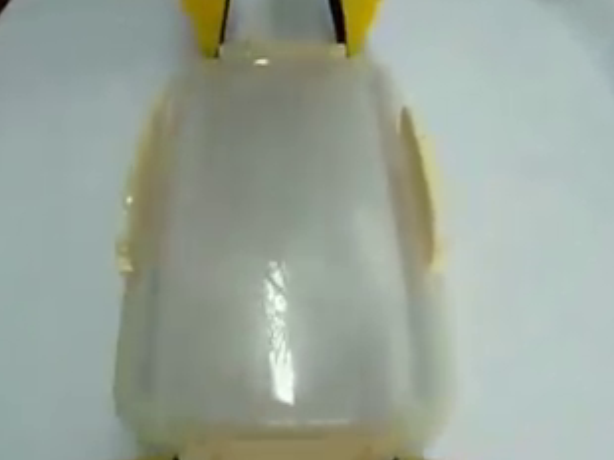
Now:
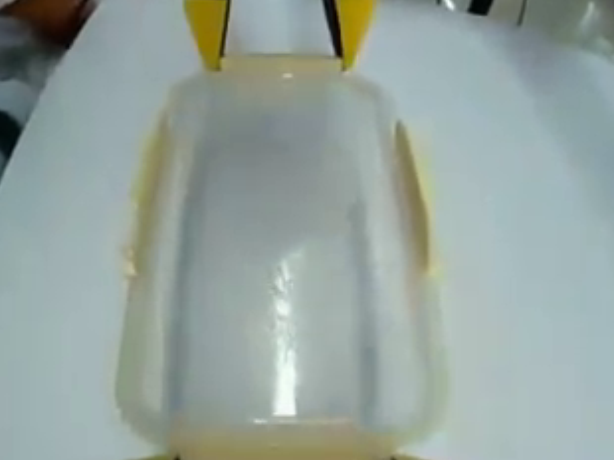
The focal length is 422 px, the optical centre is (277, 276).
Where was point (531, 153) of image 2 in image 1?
[574, 90]
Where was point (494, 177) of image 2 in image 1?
[541, 119]
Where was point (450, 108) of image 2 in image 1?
[467, 37]
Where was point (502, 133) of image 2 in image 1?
[535, 67]
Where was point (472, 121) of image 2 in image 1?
[497, 53]
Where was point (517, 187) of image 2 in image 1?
[570, 131]
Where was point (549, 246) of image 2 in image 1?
out of view
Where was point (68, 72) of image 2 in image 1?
out of view
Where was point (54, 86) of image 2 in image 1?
out of view
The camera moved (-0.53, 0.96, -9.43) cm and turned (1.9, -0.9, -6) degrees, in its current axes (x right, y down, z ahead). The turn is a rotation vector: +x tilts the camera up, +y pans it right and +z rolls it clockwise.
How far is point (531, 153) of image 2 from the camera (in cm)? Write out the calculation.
Same point in image 1: (574, 90)
Lens distortion: too large to triangulate
Estimated depth ≈ 30.6 cm
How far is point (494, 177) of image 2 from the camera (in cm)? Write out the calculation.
Same point in image 1: (541, 119)
Lens distortion: too large to triangulate
Estimated depth ≈ 28.9 cm
